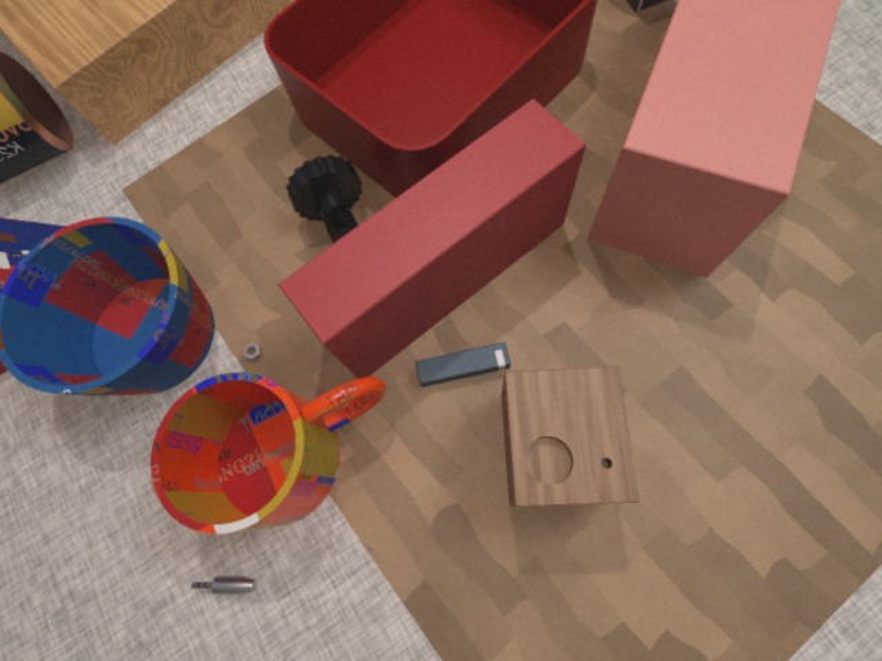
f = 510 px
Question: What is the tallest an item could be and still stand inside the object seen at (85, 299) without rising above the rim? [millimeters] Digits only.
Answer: 56

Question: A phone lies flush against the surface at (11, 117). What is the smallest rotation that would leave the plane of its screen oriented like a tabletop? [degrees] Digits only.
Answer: 60

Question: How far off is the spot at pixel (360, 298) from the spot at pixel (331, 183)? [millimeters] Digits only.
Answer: 116

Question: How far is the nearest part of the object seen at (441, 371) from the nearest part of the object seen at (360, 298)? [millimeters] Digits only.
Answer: 14

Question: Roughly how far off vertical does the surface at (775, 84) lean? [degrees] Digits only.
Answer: 90

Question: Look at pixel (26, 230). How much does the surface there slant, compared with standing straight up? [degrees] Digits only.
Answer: 34

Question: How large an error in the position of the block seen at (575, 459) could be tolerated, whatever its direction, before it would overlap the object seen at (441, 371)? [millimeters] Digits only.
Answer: 15

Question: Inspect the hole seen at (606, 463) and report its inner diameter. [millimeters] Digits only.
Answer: 5

